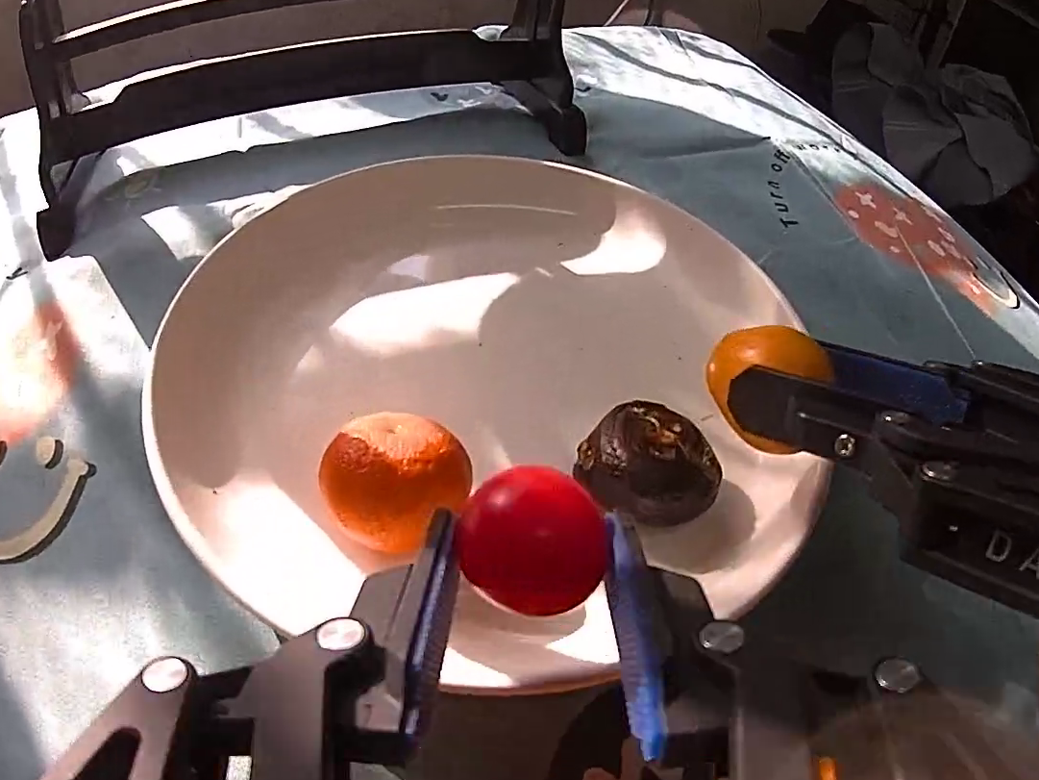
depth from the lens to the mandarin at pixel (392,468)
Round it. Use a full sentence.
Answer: The z-distance from the camera to the mandarin at pixel (392,468) is 16 cm.
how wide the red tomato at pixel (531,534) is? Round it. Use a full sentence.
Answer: The real width of the red tomato at pixel (531,534) is roughly 3 cm.
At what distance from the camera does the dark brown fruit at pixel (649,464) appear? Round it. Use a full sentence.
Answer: The depth at the dark brown fruit at pixel (649,464) is 18 cm.
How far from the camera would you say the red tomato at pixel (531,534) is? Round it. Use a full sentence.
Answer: From where the picture was taken, the red tomato at pixel (531,534) is about 11 cm away.
